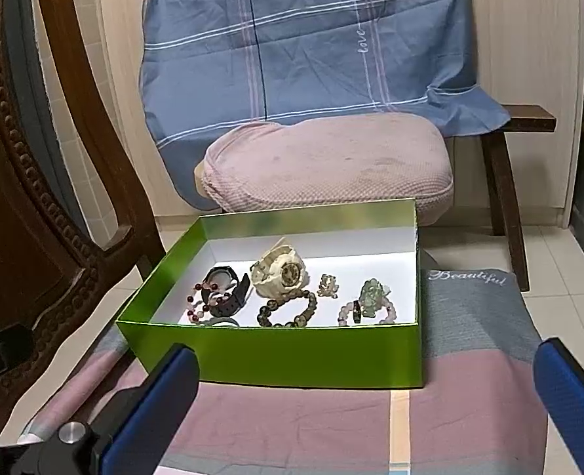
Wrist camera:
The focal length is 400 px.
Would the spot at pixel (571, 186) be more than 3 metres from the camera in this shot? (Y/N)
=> N
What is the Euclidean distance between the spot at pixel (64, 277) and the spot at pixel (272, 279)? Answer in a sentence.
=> They're about 0.226 metres apart.
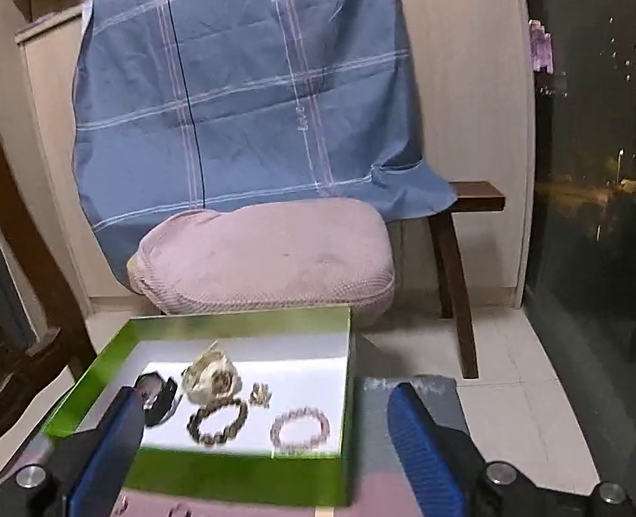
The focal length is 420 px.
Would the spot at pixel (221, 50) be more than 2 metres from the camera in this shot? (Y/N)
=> N
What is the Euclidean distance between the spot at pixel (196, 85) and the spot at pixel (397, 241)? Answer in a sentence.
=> They're about 0.714 metres apart.
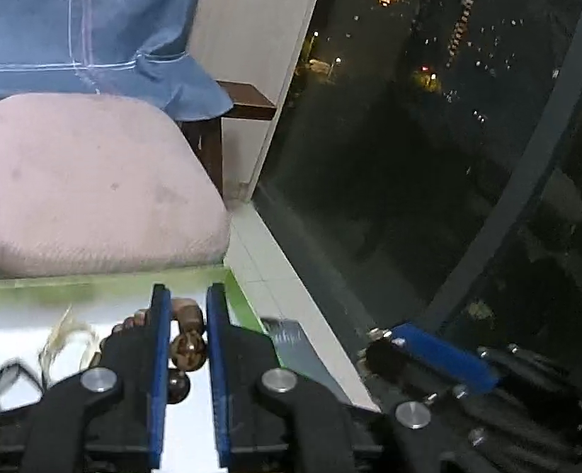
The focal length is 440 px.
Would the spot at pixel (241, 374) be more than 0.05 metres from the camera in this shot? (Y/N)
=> Y
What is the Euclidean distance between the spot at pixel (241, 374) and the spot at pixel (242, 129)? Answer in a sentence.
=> They're about 1.218 metres apart.
